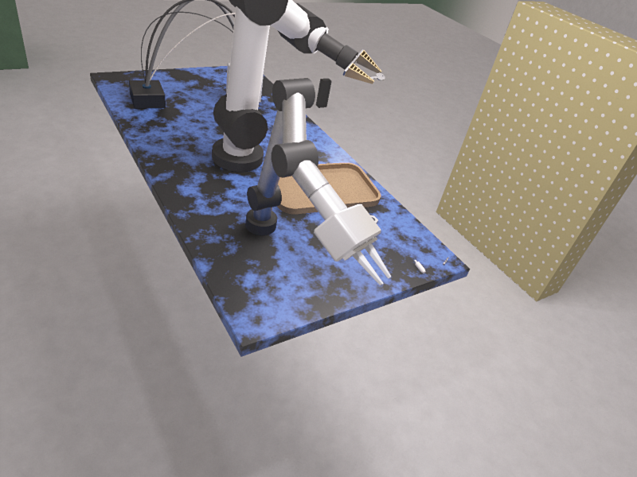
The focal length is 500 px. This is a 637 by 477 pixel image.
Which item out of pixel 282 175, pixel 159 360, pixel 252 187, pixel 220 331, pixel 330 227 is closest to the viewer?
pixel 330 227

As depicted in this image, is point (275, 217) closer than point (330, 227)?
No

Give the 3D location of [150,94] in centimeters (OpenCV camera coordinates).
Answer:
(-52.0, -44.6, 155.2)

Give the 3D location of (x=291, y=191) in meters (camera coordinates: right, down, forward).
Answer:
(-0.074, -0.125, 1.349)

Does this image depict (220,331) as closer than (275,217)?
No

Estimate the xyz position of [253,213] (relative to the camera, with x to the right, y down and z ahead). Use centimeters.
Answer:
(-15.3, -5.9, 118.3)

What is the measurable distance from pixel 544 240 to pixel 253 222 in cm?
170.5

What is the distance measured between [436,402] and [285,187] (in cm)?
110.6

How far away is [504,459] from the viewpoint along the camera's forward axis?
1.799m

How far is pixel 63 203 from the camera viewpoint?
2.466 metres

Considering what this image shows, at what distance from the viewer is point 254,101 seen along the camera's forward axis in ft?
4.265

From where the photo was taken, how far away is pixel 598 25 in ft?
6.863

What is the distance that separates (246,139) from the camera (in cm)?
133.7

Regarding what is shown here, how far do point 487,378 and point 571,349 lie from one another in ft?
1.633

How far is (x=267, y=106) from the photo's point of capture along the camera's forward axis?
1.731 metres

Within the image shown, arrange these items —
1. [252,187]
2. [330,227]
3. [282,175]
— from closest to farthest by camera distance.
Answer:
[330,227]
[282,175]
[252,187]

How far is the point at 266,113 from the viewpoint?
5.538 feet

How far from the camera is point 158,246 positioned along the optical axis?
234.9cm

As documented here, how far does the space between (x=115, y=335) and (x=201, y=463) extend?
0.618m

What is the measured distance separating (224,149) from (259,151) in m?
0.096

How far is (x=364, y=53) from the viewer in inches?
60.15

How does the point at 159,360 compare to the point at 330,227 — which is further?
the point at 159,360

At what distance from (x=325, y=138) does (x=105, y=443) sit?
1205 millimetres
